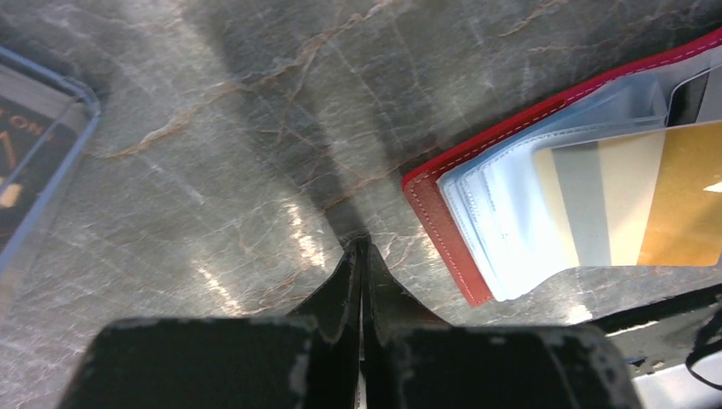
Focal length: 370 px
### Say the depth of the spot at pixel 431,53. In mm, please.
101 mm

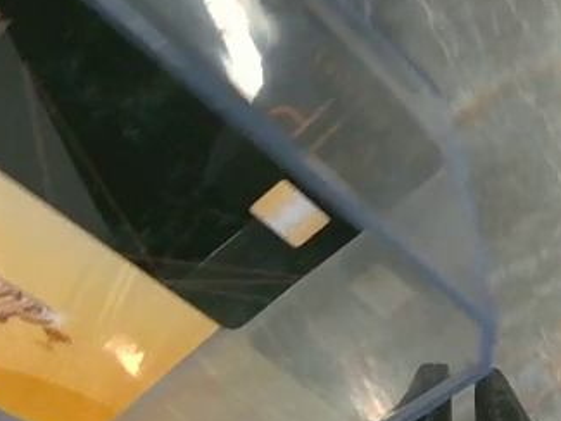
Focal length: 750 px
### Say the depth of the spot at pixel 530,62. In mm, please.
128 mm

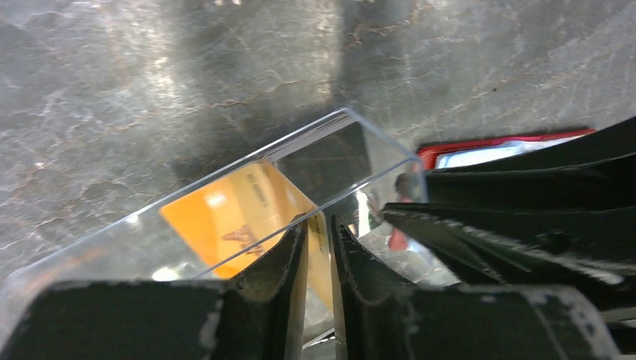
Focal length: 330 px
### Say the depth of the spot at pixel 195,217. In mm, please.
179 mm

